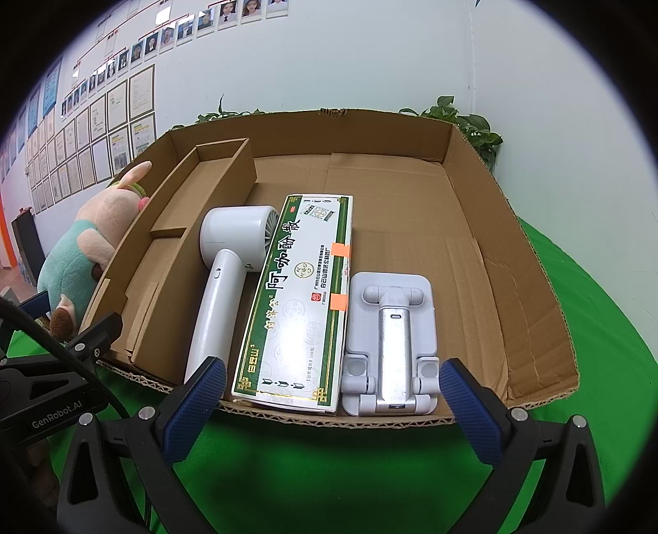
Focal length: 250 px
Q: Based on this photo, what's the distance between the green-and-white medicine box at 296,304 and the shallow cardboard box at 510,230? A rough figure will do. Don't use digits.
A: Seven inches
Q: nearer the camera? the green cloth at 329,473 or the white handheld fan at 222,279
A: The green cloth
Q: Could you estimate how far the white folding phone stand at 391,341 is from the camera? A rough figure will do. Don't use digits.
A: Six inches
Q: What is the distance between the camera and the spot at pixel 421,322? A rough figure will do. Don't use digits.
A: Seven inches
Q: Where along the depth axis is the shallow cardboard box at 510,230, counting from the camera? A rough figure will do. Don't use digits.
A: Seven inches
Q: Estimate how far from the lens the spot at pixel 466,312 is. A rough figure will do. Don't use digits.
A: Seven inches
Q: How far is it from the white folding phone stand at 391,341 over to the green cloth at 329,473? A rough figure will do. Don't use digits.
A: Four inches
